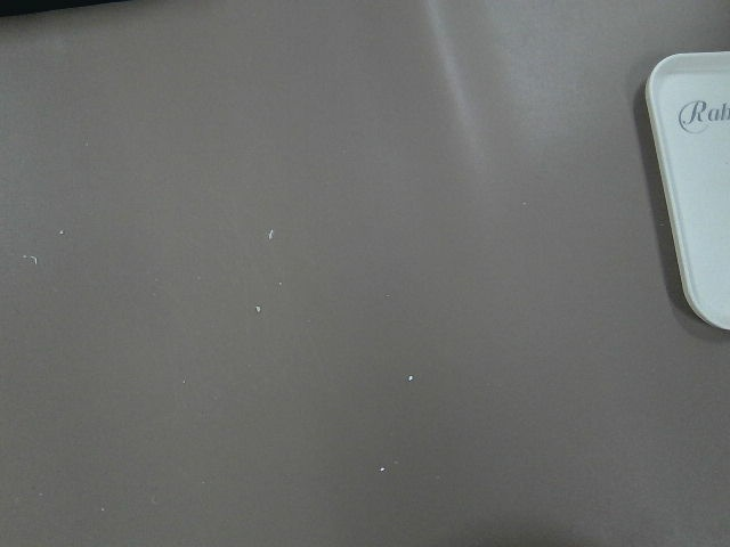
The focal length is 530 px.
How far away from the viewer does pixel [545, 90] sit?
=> About 418 millimeters.
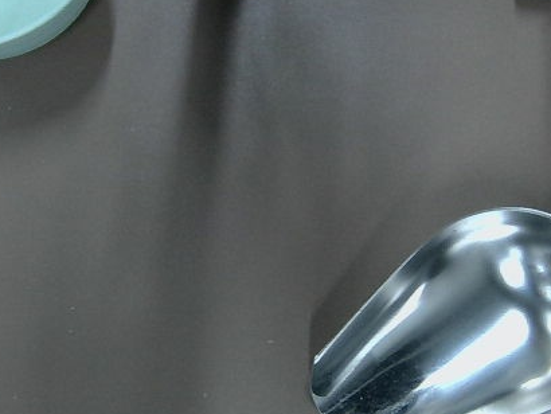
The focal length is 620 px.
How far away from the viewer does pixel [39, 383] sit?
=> About 311 millimeters.
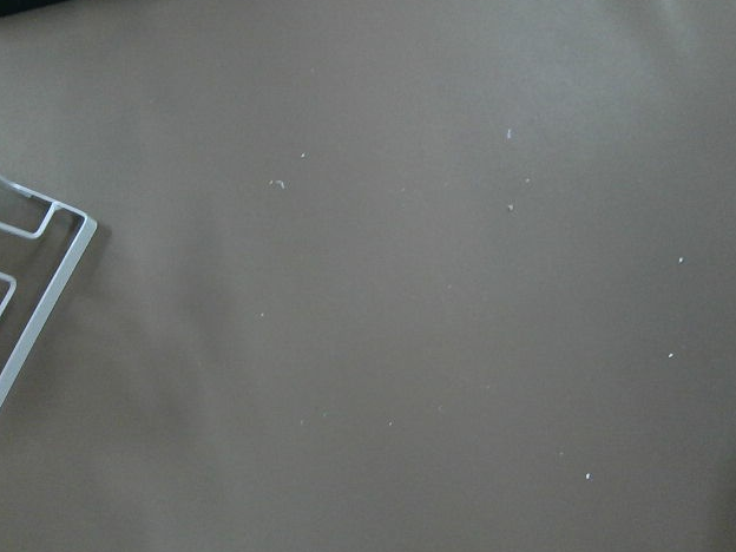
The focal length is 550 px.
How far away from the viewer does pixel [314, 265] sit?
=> About 366 millimeters.
